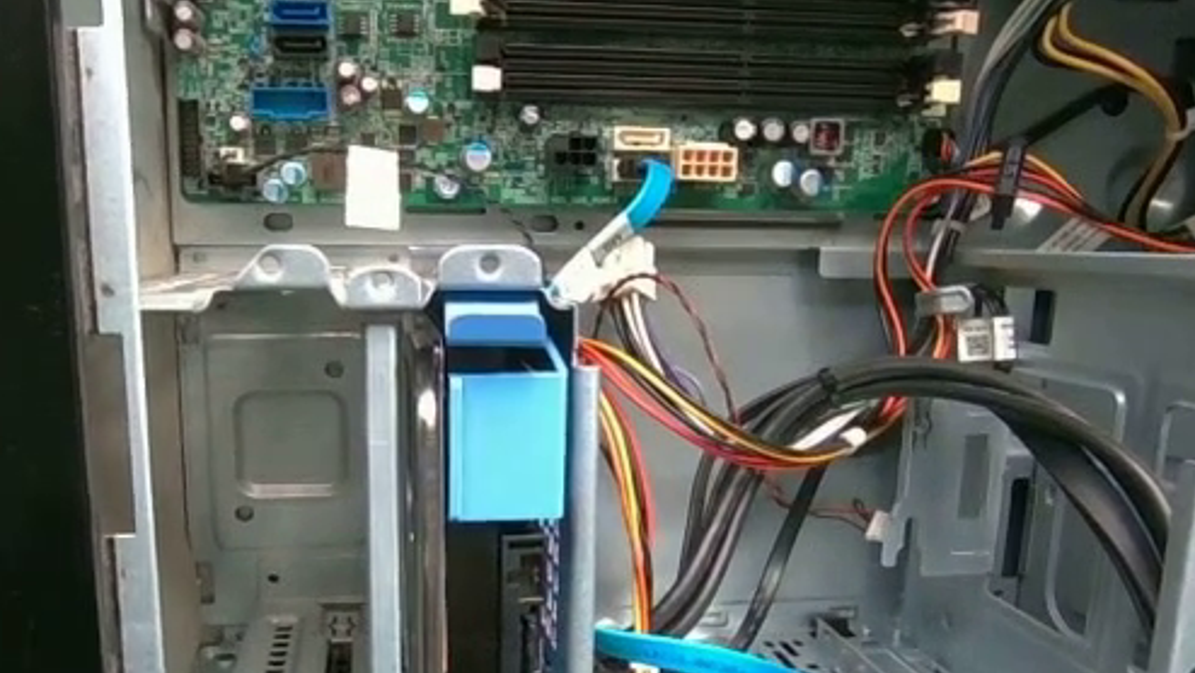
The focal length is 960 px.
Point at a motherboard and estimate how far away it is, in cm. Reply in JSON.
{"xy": [530, 15], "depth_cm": 28.4}
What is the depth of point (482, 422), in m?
0.168
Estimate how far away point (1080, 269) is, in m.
0.250
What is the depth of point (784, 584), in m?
0.353
